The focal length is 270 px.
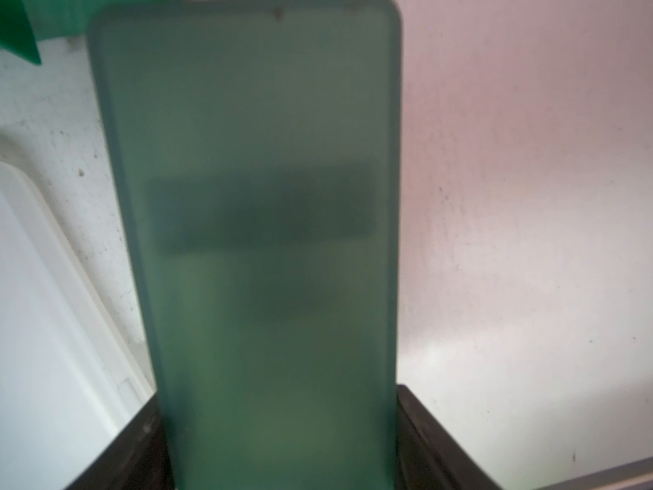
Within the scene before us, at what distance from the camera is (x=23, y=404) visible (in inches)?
4.21

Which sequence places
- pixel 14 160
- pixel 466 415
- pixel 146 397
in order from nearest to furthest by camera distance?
pixel 14 160 → pixel 146 397 → pixel 466 415

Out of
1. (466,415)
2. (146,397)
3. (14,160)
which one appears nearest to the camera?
(14,160)

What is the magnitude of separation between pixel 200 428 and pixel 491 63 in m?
0.16

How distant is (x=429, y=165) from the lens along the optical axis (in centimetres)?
12.2

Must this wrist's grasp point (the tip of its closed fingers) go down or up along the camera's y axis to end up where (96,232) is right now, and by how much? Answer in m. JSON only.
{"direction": "up", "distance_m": 0.055}

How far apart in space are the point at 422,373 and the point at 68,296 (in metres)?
0.17

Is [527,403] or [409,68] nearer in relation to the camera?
[409,68]

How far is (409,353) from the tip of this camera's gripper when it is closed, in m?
0.07

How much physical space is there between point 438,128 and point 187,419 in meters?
0.13

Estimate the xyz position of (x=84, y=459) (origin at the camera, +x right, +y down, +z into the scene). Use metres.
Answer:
(-0.115, 0.096, 0.117)

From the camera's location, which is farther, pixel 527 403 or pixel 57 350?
pixel 527 403

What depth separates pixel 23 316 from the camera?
0.10 meters

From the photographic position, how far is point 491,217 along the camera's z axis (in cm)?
13.1

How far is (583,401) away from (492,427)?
4.9 cm

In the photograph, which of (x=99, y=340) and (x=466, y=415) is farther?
(x=466, y=415)

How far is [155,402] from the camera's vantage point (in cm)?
7.1

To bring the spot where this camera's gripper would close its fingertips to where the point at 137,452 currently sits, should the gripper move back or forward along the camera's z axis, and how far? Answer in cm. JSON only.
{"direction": "back", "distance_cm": 3.3}

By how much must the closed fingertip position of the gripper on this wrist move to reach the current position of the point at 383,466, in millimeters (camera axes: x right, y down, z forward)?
(27, 8, -15)

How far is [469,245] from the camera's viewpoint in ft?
0.43

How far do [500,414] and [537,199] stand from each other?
103mm

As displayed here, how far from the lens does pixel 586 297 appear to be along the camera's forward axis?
5.81 inches

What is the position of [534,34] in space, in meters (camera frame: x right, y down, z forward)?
(0.080, -0.077, 0.118)

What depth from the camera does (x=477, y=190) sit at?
12.8cm

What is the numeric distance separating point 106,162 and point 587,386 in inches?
9.74

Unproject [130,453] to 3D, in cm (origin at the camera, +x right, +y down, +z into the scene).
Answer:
(-4.7, 4.6, 6.0)

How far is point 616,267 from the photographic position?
14.7 centimetres
